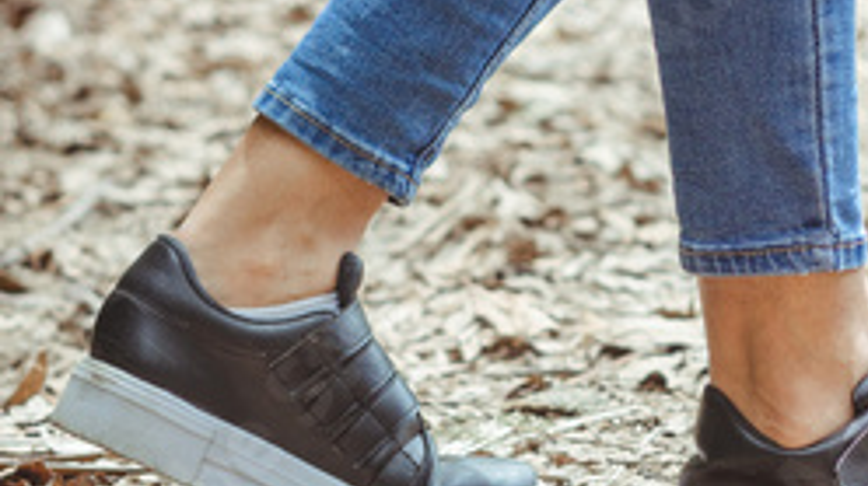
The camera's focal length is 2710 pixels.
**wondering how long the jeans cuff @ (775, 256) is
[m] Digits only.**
0.09

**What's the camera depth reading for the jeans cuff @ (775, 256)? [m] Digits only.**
1.28

